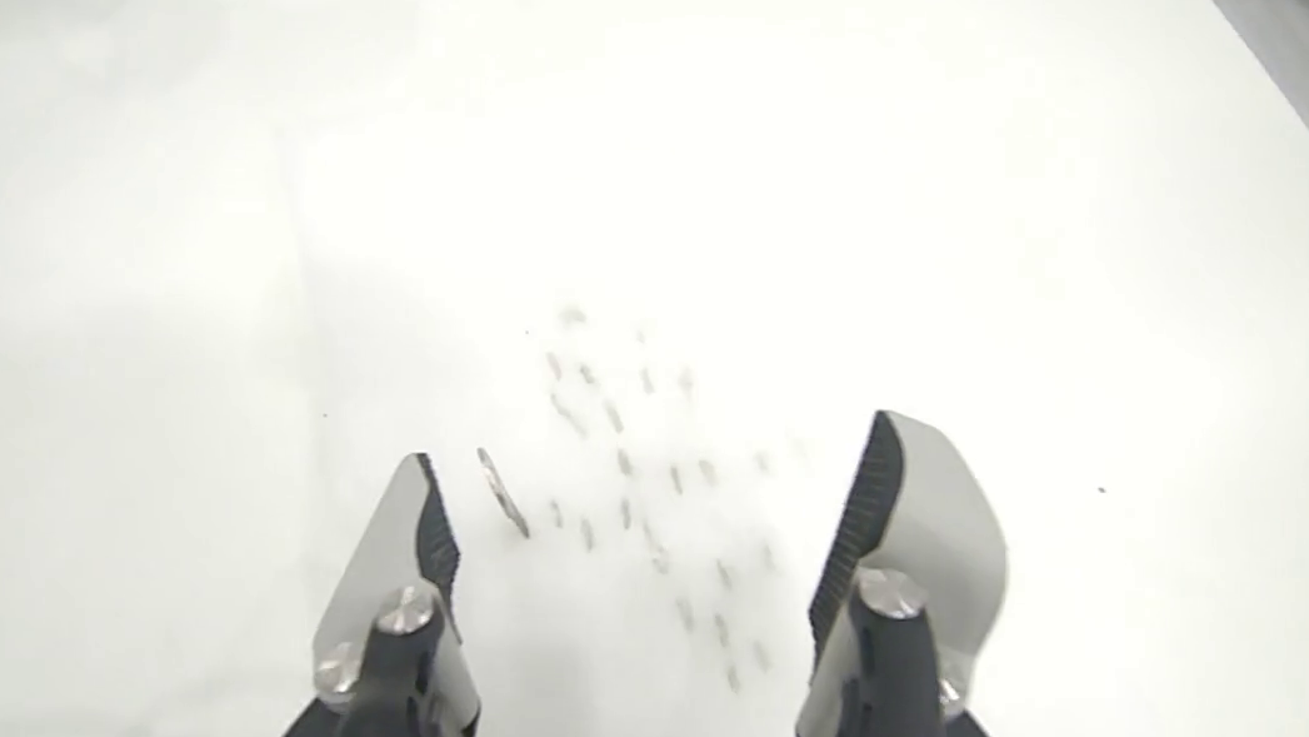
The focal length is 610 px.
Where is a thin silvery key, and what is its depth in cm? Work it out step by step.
Location: (503, 492)
Edge pixels: (477, 448), (525, 537)
Apparent size = √((525 − 477)² + (537 − 448)²) = 101 px
Physical size ≈ 2.9 cm
Distance from the camera = focal length × physical size / apparent size = 610 × 2.9 / 101 = 17.5 cm
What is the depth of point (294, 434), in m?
0.17
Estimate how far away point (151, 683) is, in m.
0.15
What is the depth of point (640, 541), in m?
0.17
